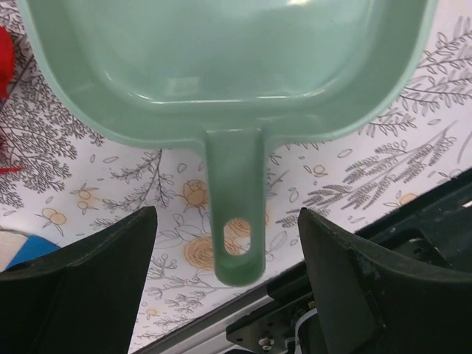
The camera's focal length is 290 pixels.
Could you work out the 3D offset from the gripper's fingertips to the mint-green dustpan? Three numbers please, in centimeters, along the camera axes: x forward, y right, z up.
(-1.4, 0.1, 6.4)
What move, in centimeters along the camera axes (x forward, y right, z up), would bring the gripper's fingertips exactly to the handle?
(-2.6, 0.3, 2.8)
